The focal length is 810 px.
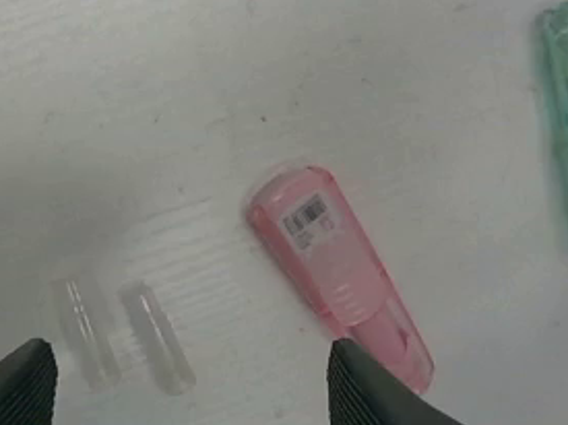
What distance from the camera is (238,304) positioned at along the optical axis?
0.244 m

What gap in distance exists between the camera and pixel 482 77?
264 millimetres

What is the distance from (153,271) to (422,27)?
0.111 meters

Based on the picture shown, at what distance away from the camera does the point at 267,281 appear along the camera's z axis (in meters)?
0.247

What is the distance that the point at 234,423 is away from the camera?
24.8 cm

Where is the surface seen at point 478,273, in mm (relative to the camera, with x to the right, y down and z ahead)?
(64, 21, 272)

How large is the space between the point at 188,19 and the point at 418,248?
0.102 m

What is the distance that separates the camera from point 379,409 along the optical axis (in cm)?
11.0

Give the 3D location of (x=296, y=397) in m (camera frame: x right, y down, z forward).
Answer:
(0.004, 0.059, 0.254)

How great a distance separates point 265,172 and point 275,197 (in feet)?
0.041

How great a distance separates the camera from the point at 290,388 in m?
0.254

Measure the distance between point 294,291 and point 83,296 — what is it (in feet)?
0.212

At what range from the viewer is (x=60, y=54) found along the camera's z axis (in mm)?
218

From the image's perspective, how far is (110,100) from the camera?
224 mm

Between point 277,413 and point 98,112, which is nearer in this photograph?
point 98,112

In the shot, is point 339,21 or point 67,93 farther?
point 339,21

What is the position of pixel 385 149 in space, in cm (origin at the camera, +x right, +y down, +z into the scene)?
(3.1, -1.9, 25.5)

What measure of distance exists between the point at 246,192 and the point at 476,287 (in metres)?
0.087

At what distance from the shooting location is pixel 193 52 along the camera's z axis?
0.757 feet

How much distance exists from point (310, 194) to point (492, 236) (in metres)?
0.073
